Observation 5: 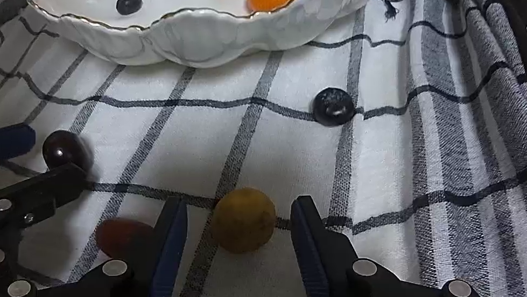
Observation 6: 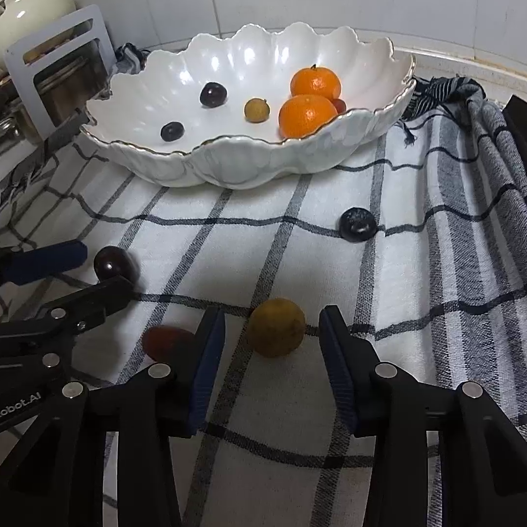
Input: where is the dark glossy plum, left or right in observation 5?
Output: Left.
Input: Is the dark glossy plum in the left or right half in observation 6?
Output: Left.
